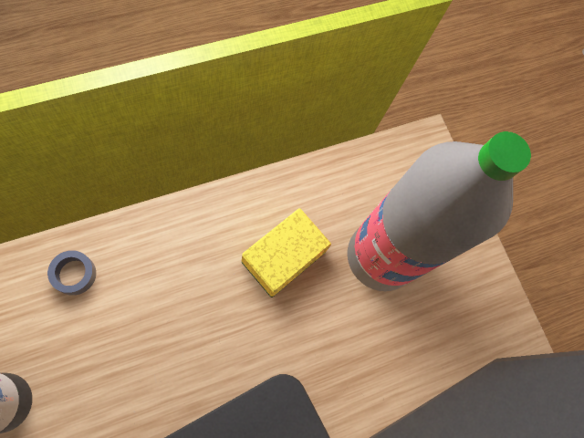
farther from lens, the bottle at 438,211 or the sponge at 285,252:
the sponge
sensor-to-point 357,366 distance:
61.9 centimeters
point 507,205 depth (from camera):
41.5 centimeters
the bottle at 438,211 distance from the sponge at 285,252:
23.0 centimeters
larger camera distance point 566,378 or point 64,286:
point 64,286
